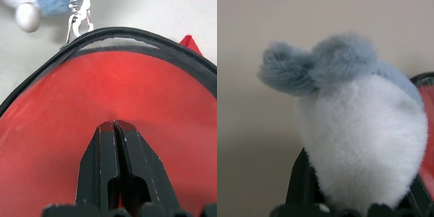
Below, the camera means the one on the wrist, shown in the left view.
Q: Now determine: the point at (x=66, y=151) or the point at (x=194, y=27), which is farther from the camera?
A: the point at (x=194, y=27)
Q: How far would I have to move to get from the point at (x=115, y=98) to the point at (x=108, y=73) in a straight line (millimeters)?
A: 17 millimeters
Q: Could you work out the distance between the point at (x=61, y=98) and the point at (x=194, y=27) (millimeters)?
A: 116 millimeters
Q: Is the point at (x=108, y=73) less than 53 millimeters out from the lens?
A: no
Q: the depth at the point at (x=67, y=141) (millimeters)?
A: 104 millimeters
